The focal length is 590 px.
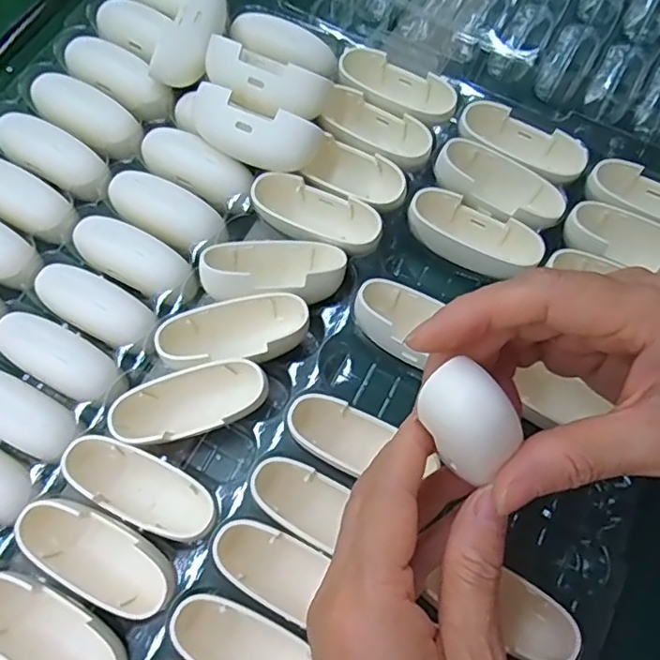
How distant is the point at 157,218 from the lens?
0.991 ft

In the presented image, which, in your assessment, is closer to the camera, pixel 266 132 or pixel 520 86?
pixel 266 132

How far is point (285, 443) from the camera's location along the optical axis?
0.258m

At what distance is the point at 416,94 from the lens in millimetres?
341

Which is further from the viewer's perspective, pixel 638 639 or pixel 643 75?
pixel 643 75

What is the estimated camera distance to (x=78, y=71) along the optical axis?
13.33 inches

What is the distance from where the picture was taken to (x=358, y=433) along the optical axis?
0.929ft

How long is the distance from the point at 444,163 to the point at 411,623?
0.220 metres

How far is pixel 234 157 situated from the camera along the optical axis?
11.90 inches

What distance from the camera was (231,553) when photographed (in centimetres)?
25.9

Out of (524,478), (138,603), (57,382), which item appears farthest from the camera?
(57,382)

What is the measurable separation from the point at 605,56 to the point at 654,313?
0.268 metres

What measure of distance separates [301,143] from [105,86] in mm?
131

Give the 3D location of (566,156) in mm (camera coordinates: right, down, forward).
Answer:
(130, -96, 323)

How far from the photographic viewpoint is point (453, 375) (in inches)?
6.99

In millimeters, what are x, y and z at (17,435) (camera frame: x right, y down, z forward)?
(-140, 47, 262)

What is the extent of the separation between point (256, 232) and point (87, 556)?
173 mm

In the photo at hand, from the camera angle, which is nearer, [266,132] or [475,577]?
[475,577]

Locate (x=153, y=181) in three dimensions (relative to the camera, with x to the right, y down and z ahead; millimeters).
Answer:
(-92, -77, 306)

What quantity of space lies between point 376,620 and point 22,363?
20.5cm

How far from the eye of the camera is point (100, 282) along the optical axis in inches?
11.59

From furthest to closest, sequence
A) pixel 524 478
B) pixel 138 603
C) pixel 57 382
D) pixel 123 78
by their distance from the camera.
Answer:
1. pixel 123 78
2. pixel 57 382
3. pixel 138 603
4. pixel 524 478

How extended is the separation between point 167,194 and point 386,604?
0.736 feet
